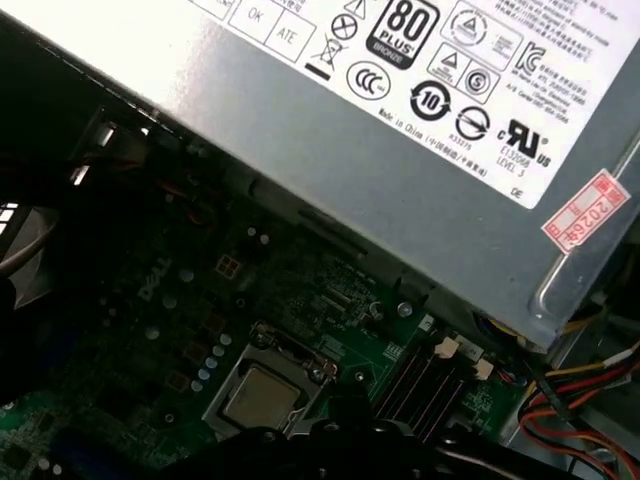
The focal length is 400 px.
Input: Tell me if point (496, 200) is nearer to the camera than 4 centimeters.
A) No B) Yes
Output: A)
Input: In terms of depth, which comes first from the camera: the grey power supply at (401, 120) or the cpu at (259, 394)?
A) the grey power supply B) the cpu
Output: A)
Input: Need to know if point (181, 411) is further from the camera than point (471, 223).
A) Yes B) No
Output: A)
Input: Verify: point (496, 250) has smaller depth from the camera than point (304, 345).
A) No B) Yes
Output: B)
Input: How far back from the lens is point (381, 228)?
A) 6.8 centimeters B) 11.2 centimeters
Output: A)
Input: How far apart are the cpu at (259, 394) and the grey power supply at (401, 120) in real space, point to point?
A) 4.7 centimeters B) 17.5 centimeters C) 9.1 centimeters D) 33.8 centimeters
Output: B)
Input: what is distance of point (554, 104) to the camera
A) 6.7 centimeters B) 14.6 centimeters
Output: A)
Input: What is the Euclidean distance between point (496, 200) and point (496, 250) in centimetres?
Output: 0.9 centimeters
